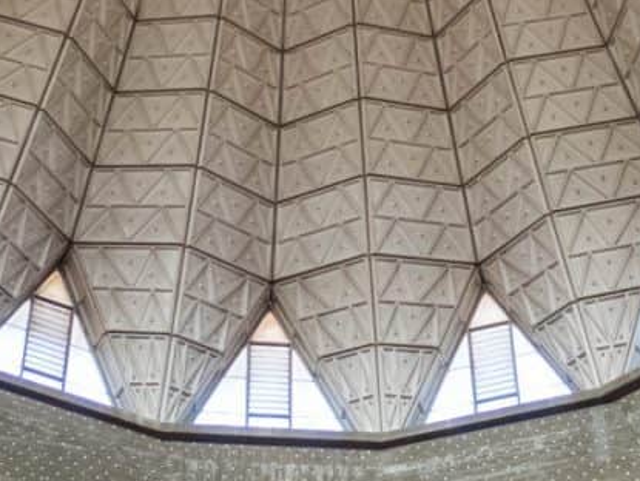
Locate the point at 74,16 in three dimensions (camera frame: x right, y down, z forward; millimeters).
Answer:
(-4049, -3715, 28595)

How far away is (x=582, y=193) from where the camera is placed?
2956 centimetres

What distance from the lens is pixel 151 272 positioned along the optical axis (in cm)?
2964

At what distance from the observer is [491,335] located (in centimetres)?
2981

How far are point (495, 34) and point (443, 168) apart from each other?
2.51m

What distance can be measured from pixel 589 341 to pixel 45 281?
901 centimetres

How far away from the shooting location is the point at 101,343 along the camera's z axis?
28.9 meters

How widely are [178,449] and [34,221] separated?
4640mm

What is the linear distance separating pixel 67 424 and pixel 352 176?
6.91 meters

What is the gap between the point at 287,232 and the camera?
30594 millimetres

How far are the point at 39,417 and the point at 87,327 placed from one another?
2796 millimetres

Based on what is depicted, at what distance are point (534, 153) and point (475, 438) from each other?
203 inches

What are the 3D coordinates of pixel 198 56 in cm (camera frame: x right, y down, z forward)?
(-208, -315, 2970)

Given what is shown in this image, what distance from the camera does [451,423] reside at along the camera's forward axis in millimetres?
27764

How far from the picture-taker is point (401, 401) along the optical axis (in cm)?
2898

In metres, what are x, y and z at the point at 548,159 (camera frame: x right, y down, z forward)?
(3.80, -1.36, 29.65)

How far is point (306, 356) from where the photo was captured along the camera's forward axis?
30.0 m

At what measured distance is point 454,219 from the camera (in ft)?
99.9
